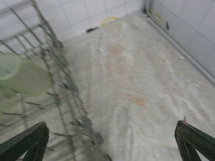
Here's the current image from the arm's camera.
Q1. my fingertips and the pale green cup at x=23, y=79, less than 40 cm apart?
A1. yes

